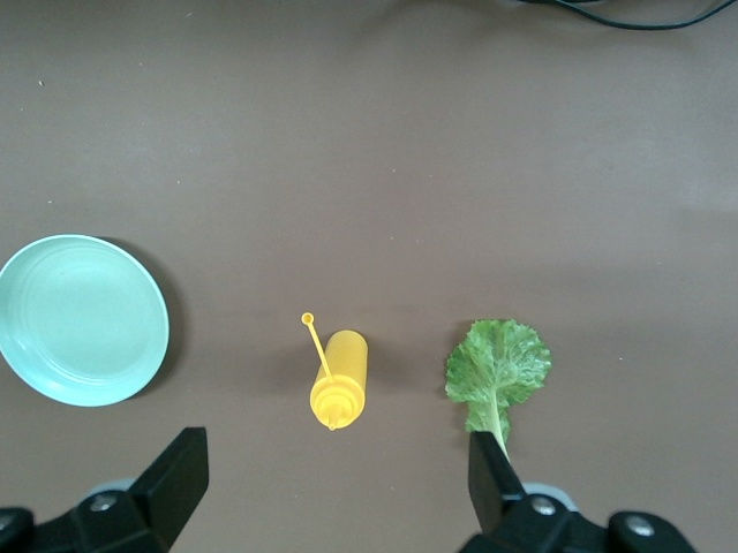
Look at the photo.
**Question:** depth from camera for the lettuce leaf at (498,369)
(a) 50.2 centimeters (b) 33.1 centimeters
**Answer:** a

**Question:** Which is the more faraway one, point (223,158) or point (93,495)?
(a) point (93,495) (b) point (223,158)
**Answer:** b

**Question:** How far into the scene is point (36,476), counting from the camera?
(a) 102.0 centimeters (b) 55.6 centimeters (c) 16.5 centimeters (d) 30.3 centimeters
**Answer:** b

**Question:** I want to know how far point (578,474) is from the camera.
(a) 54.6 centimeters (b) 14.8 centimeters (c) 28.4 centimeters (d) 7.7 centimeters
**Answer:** a

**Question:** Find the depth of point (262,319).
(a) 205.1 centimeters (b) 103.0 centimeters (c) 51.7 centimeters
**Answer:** c

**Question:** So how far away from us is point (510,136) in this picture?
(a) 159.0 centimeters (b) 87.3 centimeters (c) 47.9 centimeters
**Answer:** c

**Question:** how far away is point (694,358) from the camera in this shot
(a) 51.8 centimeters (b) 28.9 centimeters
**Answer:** a

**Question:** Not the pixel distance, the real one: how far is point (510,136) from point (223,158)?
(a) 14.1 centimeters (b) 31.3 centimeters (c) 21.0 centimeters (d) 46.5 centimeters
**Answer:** b

